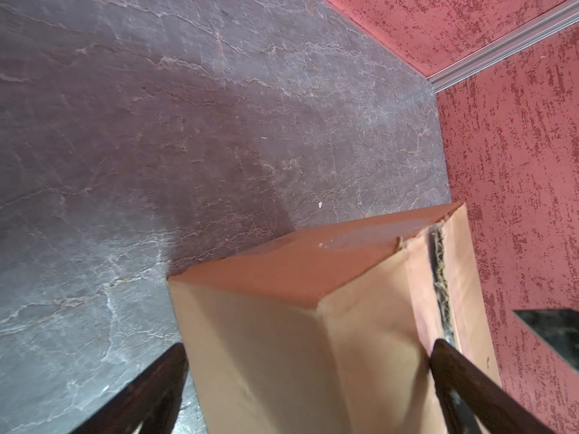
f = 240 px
- depth order the point at (114,272) vs the point at (439,90) - farther: the point at (439,90)
- camera range gap the point at (305,26) over the point at (163,275): 5.2 inches
- distance between the point at (305,26) and the point at (114,272): 13.3 inches
- d(the point at (335,201), the point at (439,90)): 21.7 inches
- the point at (335,201) or the point at (563,404) nearer camera: the point at (335,201)
